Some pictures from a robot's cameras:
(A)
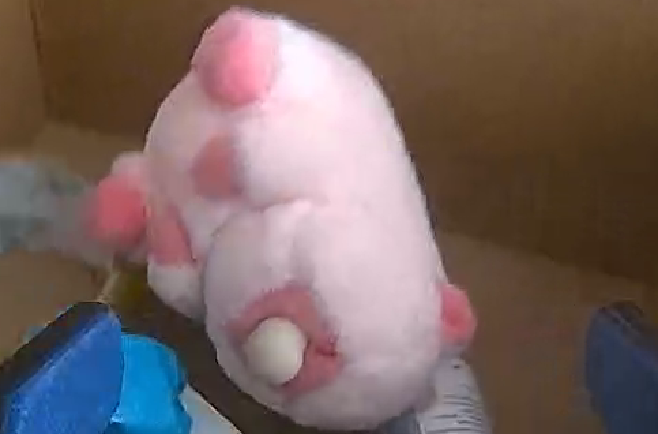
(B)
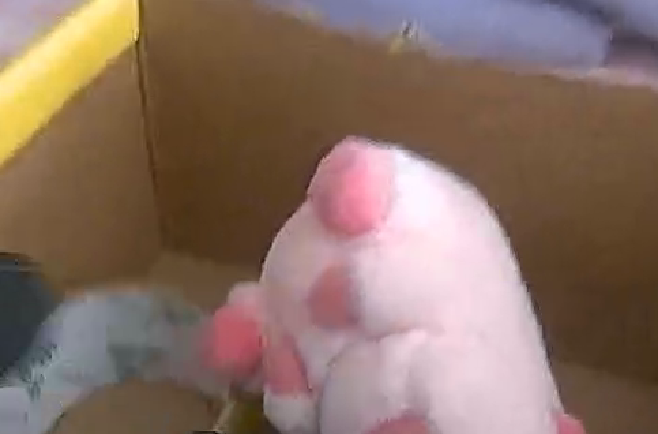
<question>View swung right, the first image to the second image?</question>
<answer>no</answer>
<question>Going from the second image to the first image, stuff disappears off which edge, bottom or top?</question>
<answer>top</answer>
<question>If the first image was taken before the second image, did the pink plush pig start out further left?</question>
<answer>yes</answer>
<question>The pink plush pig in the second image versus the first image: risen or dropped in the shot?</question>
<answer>dropped</answer>
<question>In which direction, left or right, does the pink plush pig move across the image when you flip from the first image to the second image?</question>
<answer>right</answer>
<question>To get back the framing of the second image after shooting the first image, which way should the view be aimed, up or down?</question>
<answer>up</answer>
